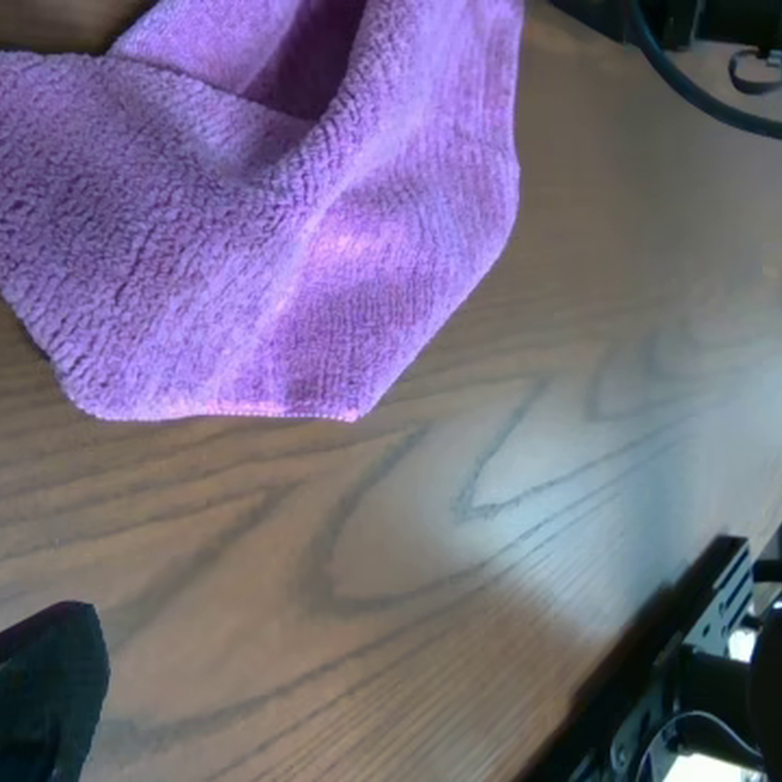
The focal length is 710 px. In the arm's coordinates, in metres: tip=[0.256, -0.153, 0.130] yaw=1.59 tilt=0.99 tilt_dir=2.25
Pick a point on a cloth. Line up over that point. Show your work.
Cloth: at (220, 194)
Spot straight below the gripper: (1, 544)
Offset right in the image: about 0.043 m
Offset up in the image: about 0.101 m
Image right, in the arm's axes = (cos(yaw), sin(yaw)) = (cos(1.59), sin(1.59)) = (-0.019, 1.000)
Image up, in the arm's axes = (-sin(yaw), cos(yaw)) = (-1.000, -0.019)
Move = offset right * image right + offset up * image up = 0.043 * (-0.019, 1.000) + 0.101 * (-1.000, -0.019) = (-0.102, 0.041) m
Goal = tip + move = (0.256, -0.153) + (-0.102, 0.041) = (0.154, -0.112) m
Distance to move = sqrt((-0.102)^2 + 0.041^2) = 0.110 m
Lined up before moving (within 0.02 m)? 0.110 >= 0.02, so no
